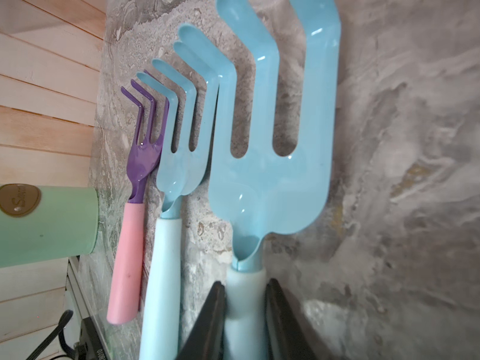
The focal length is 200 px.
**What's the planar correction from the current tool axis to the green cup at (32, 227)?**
Left: 28.4 cm; down: 8.5 cm

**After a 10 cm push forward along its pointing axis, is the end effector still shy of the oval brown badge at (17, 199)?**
Yes

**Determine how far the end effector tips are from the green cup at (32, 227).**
33.0 cm

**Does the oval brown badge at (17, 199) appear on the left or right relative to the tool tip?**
Left

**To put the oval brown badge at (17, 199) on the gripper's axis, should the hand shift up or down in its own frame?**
Down

